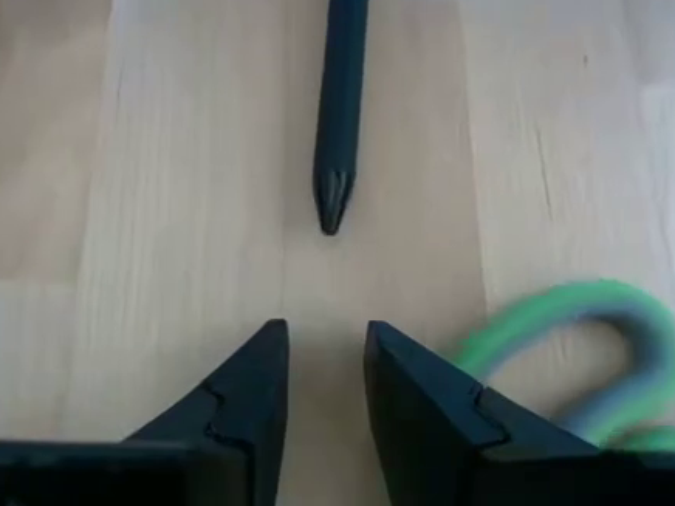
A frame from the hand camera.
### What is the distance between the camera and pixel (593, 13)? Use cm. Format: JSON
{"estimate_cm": 14.0}

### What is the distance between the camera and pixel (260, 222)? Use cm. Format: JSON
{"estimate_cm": 11.2}

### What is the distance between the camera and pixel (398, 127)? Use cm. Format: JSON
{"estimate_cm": 12.3}

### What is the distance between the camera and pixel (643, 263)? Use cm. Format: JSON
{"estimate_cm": 12.4}

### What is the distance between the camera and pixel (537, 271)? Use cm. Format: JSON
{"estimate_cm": 11.9}

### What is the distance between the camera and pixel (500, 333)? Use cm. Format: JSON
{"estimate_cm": 10.9}

